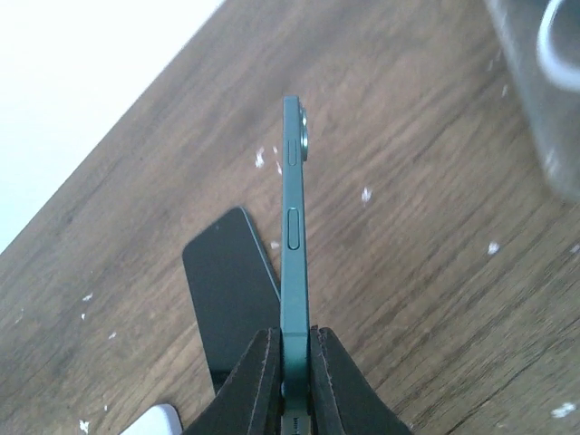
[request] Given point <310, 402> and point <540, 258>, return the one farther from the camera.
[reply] point <540, 258>
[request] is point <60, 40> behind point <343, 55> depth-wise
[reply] Yes.
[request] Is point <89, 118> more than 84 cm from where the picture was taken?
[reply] No.
